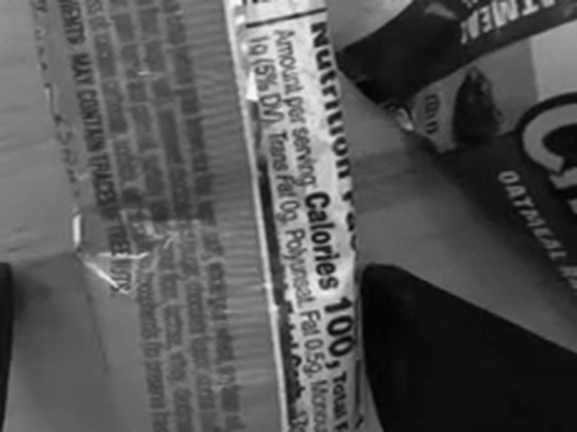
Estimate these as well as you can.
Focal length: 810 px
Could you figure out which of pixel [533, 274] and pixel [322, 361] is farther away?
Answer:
pixel [533, 274]
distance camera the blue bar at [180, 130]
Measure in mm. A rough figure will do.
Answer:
86 mm
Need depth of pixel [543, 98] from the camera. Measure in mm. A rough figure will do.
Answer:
90 mm
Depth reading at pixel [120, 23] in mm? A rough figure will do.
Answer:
83 mm
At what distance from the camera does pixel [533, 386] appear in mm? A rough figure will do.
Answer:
78 mm
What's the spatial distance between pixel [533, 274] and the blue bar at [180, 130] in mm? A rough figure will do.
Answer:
57 mm
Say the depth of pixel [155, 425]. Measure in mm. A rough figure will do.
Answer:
92 mm
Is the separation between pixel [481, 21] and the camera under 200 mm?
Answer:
yes
